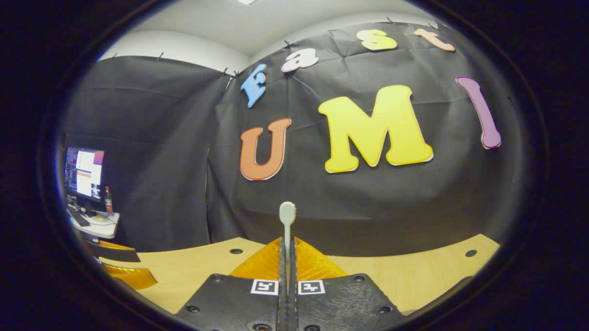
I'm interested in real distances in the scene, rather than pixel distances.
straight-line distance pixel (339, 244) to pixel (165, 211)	101 centimeters
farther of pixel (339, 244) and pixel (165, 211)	pixel (165, 211)
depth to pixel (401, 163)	36 centimeters
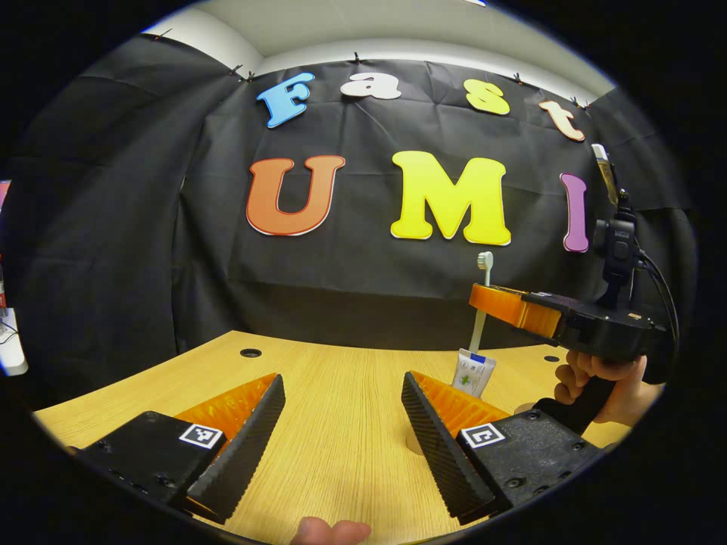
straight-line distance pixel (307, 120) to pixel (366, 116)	19 centimeters
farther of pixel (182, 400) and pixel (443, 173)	pixel (443, 173)
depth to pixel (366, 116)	62 centimeters
